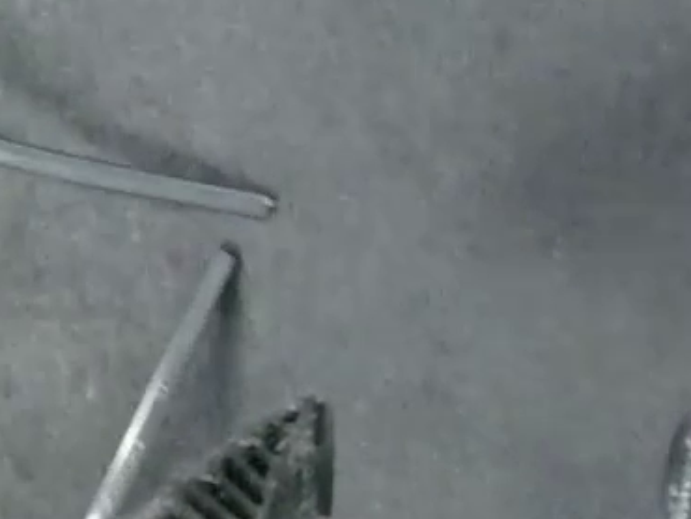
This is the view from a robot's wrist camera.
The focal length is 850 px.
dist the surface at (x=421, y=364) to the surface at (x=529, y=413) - 0.9 inches.
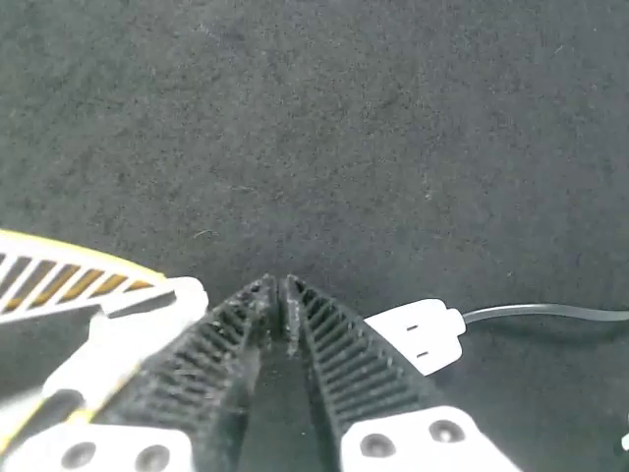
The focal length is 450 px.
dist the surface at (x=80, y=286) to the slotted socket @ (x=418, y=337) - 5.7 inches.
